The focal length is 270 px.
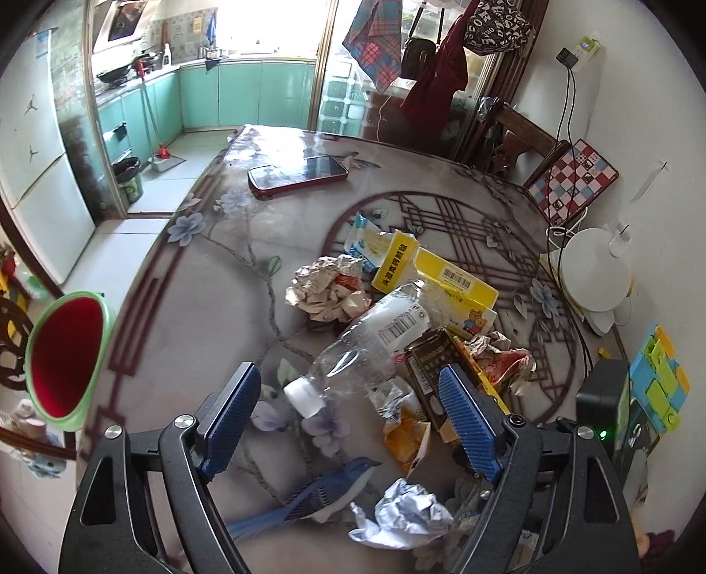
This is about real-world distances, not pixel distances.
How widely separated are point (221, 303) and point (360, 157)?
0.421m

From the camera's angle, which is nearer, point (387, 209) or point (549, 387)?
point (549, 387)

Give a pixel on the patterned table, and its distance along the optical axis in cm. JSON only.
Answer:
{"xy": [230, 309], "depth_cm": 26.8}

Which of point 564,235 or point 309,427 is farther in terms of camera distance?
point 564,235

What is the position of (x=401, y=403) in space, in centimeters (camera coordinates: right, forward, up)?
(4.3, 20.2, -9.2)

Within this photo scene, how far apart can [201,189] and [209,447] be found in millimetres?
429

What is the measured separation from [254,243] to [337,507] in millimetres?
308

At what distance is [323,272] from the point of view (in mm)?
251

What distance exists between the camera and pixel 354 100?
3.034 ft

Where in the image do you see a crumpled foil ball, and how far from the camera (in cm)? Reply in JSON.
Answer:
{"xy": [406, 517], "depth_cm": 14.0}

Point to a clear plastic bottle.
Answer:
(375,340)

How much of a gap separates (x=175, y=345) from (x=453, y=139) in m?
1.298

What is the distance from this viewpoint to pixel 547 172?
573 millimetres

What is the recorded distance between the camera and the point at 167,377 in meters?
0.210

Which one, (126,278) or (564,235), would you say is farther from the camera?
(126,278)

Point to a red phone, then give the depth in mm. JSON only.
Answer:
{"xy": [300, 175], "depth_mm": 425}

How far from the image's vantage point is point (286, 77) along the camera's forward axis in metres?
1.784

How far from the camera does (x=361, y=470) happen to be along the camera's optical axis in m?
0.199

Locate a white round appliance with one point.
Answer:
[596,274]

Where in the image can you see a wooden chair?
(13, 349)

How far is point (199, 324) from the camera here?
0.822ft

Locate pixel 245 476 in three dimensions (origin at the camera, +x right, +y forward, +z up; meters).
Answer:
(-0.086, 0.177, -0.157)

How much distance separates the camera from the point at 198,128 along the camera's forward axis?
2.071 meters
